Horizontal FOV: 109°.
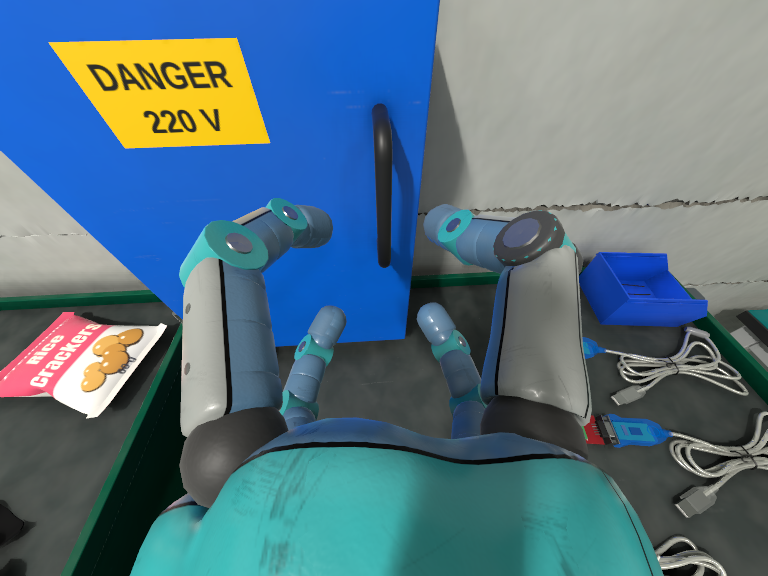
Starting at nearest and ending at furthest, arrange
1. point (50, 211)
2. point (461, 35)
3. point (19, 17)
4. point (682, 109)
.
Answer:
1. point (19, 17)
2. point (461, 35)
3. point (682, 109)
4. point (50, 211)

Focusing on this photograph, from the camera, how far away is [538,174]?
0.38 m

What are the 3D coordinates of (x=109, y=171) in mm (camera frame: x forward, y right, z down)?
(182, -182, -77)

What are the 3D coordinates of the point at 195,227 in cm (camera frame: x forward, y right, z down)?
(22.0, -15.2, -4.9)

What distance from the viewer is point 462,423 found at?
0.10 metres

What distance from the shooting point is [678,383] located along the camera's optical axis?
0.37 metres

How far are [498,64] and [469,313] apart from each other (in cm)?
32.0

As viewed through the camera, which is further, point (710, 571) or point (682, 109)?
point (682, 109)

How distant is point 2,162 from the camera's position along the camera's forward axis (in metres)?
0.32

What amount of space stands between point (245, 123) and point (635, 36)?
1.237 feet

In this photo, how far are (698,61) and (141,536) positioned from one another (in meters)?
0.81

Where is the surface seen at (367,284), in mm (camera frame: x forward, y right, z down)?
(288, -17, -4)

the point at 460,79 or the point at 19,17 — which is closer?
the point at 19,17

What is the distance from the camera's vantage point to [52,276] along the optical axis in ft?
1.54

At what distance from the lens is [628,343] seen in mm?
412

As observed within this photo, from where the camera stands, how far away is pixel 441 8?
0.24m

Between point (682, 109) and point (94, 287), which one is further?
point (94, 287)

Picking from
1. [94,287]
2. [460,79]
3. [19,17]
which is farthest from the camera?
[94,287]

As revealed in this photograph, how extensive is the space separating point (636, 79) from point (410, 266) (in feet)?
1.06

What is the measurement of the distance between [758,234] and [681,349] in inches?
12.95

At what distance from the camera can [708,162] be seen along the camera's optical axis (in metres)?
0.38

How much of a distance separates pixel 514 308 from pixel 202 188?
0.22 m

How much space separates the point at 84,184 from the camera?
18.7 centimetres
